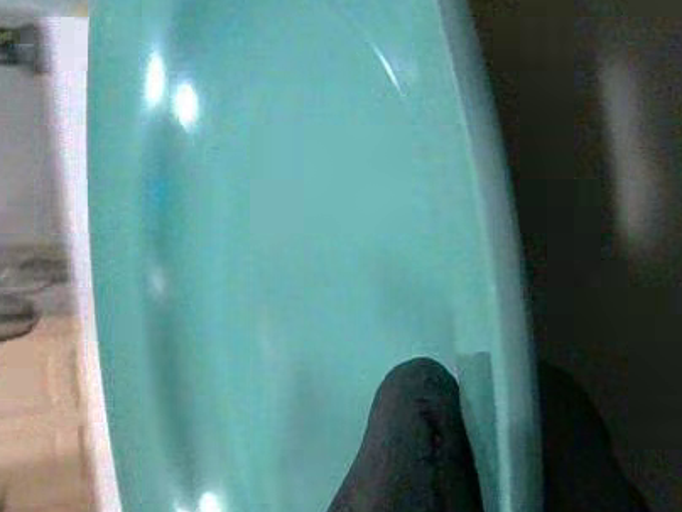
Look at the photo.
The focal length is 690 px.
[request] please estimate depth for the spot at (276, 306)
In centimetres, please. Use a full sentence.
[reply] The spot at (276, 306) lies at roughly 16.7 centimetres from the camera.
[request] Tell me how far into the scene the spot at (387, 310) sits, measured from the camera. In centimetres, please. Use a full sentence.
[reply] The spot at (387, 310) has a depth from the camera of 12.2 centimetres.
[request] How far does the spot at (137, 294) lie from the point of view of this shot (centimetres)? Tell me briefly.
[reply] The spot at (137, 294) is at a depth of 22.2 centimetres.
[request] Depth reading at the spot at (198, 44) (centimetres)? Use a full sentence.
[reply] From the viewpoint of this photo, the spot at (198, 44) is 17.5 centimetres away.
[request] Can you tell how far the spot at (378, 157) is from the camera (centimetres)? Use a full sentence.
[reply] From the lens, the spot at (378, 157) is about 11.7 centimetres away.
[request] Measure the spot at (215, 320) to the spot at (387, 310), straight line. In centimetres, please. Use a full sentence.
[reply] The vector from the spot at (215, 320) to the spot at (387, 310) has a length of 9.1 centimetres.
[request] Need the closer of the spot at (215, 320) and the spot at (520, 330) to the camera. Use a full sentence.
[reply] Depth-wise, of the spot at (215, 320) and the spot at (520, 330), the nearer is the spot at (520, 330).
